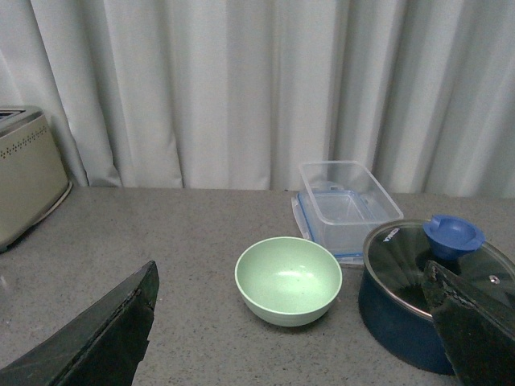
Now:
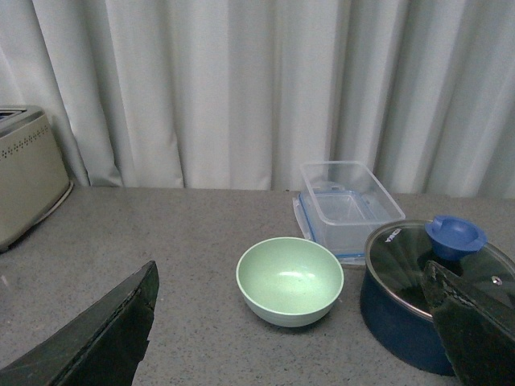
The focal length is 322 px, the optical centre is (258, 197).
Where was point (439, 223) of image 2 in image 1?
[437, 223]
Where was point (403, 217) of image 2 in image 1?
[401, 216]
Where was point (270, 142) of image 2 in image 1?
[269, 142]
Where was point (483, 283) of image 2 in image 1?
[481, 282]
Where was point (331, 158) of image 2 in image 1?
[329, 157]
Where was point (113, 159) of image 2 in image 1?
[111, 159]
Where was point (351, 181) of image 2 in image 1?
[350, 181]
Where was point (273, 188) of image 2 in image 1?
[272, 188]
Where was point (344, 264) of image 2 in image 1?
[342, 263]
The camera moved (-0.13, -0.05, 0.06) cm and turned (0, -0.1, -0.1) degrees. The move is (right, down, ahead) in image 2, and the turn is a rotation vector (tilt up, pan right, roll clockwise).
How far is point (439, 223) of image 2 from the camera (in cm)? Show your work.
In image 1: (437, 223)
Lens distortion: small
Without the rotation = (437, 223) rotated by (0, 0.1, 0.1) degrees = (438, 223)
Shift in x = 438 - 439 = -1 px, too small to triangulate
Estimated depth ≈ 35.3 cm
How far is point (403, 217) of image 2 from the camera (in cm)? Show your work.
In image 1: (401, 216)
Lens distortion: small
Without the rotation = (401, 216) rotated by (0, 0.1, 0.1) degrees = (402, 216)
Shift in x = 402 - 403 = -1 px, too small to triangulate
Estimated depth ≈ 48.0 cm
